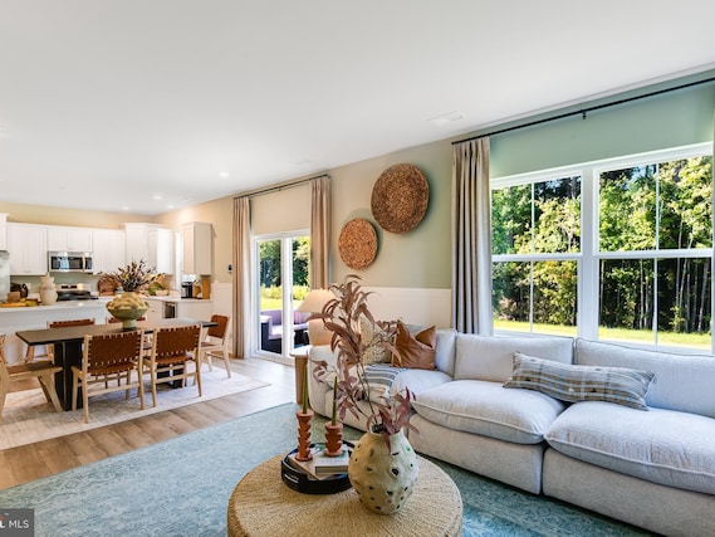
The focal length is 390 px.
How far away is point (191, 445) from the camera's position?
314cm

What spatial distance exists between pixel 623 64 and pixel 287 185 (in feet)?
14.1

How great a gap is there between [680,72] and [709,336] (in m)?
1.92

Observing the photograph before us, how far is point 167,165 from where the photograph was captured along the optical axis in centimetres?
501

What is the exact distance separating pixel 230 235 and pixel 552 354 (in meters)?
5.60

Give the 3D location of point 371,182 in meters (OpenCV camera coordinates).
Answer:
(0.17, -1.06, 4.85)

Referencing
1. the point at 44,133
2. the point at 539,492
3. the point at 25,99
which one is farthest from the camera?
the point at 44,133

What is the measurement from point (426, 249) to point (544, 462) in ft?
7.93

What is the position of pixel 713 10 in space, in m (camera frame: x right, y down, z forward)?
(1.94, -1.41, 2.18)

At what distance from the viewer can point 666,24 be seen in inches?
90.1

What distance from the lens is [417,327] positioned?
3842mm

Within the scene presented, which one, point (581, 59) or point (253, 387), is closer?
point (581, 59)

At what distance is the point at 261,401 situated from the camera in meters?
4.26

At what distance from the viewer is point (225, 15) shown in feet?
6.90

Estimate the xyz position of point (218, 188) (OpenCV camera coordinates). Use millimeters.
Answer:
(-2303, -1327, 6416)

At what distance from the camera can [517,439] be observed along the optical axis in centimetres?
243

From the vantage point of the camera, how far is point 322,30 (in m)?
2.26

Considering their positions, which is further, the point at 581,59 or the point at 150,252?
the point at 150,252

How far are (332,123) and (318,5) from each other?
168 cm

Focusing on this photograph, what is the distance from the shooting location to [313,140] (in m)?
4.16

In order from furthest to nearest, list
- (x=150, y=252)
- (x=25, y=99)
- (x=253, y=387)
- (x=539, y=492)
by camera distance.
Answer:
(x=150, y=252)
(x=253, y=387)
(x=25, y=99)
(x=539, y=492)

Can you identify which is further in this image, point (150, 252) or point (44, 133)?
point (150, 252)

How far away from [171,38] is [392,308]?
10.8 ft
